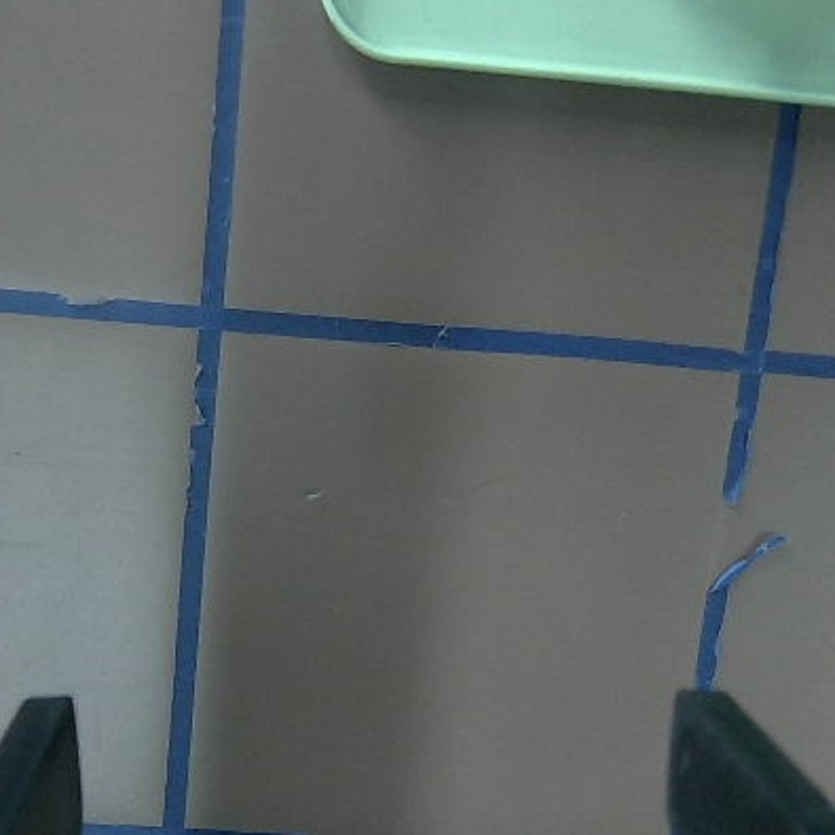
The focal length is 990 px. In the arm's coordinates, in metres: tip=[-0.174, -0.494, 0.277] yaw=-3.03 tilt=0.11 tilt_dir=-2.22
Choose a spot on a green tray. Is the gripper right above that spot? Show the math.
Green tray: pixel (557, 34)
Going straight down, the gripper lands at: (292, 492)
Error right in the picture ≈ 0.112 m
Error up in the picture ≈ 0.190 m
Picture right, in the arm's axes = (cos(yaw), sin(yaw)) = (cos(-3.03), sin(-3.03)) = (-0.994, -0.111)
Picture up, in the arm's axes = (-sin(yaw), cos(yaw)) = (0.111, -0.994)
Move = error right × picture right + error up × picture up = 0.112 × (-0.994, -0.111) + 0.190 × (0.111, -0.994) = (-0.090, -0.201) m
Goal = tip + move = (-0.174, -0.494) + (-0.090, -0.201) = (-0.264, -0.695) m
Distance to move = √((-0.090)² + (-0.201)²) = 0.220 m
Lined up (within 0.02 m)? 0.220 ≥ 0.02, so no
